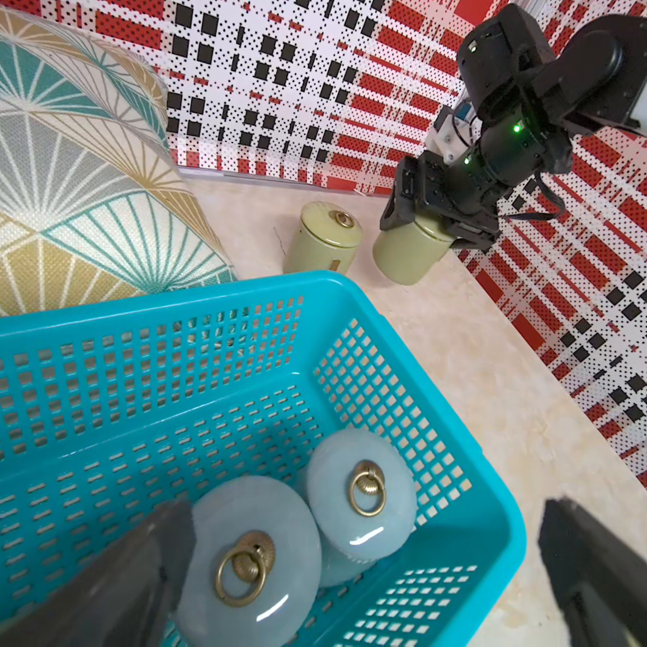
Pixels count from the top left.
> How far ahead of the fingertips is the basket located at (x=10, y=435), measured along the gripper's pointing direction? (Unit: cm) Round it.
Roughly 11 centimetres.
> Along the approach direction, how far must the gripper still advance to reach the green canister located at (x=327, y=240)? (Unit: cm) Round it.
Roughly 35 centimetres.
> Need the left-right offset of the basket wrt the fingertips. (Unit: cm) Round it.
Left: 22 centimetres.
> The green canister located at (x=327, y=240), left of the hand or right of it?
Left.
